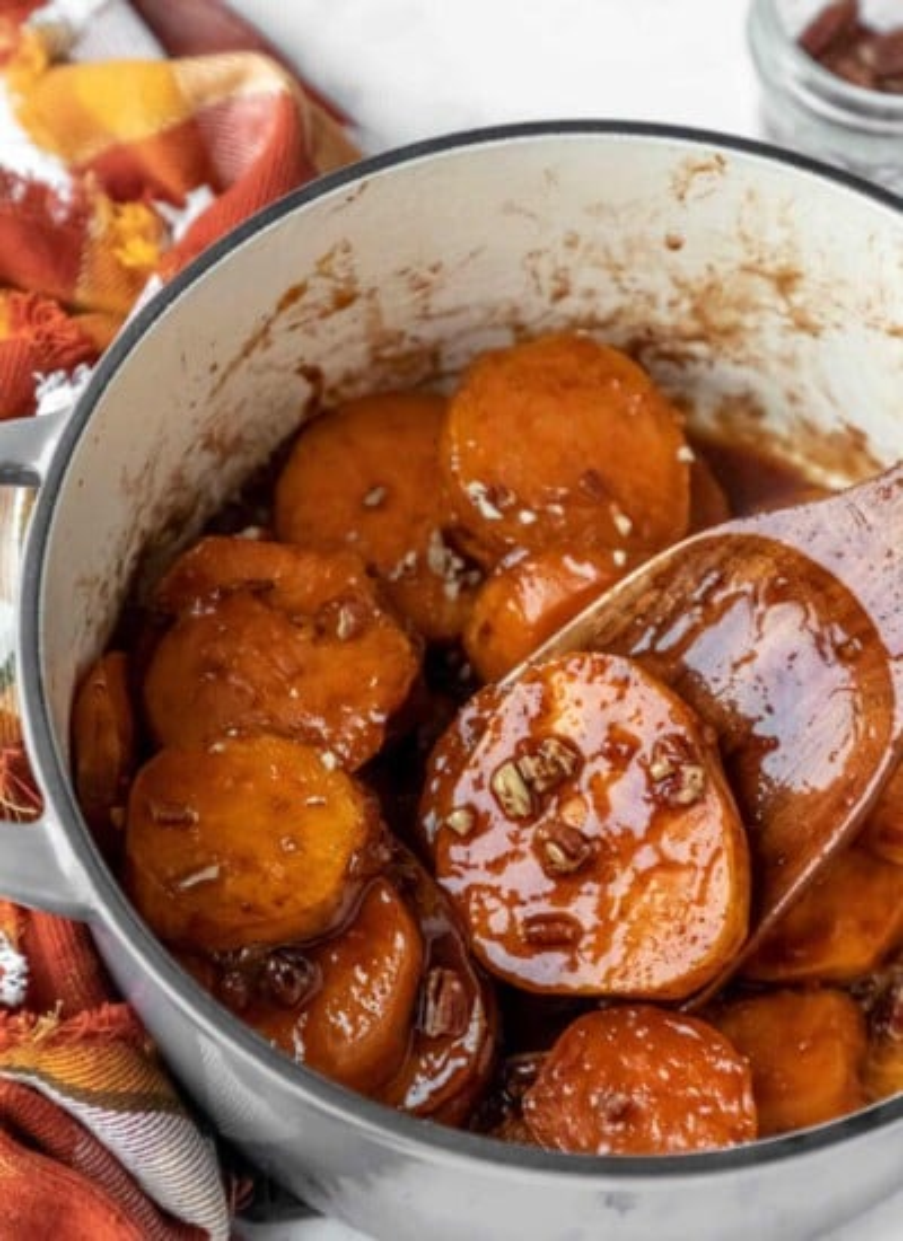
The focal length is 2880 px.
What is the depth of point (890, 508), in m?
0.535
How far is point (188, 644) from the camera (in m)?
0.532
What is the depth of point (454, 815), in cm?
51.2
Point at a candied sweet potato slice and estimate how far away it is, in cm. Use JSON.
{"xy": [588, 831], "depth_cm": 50.3}
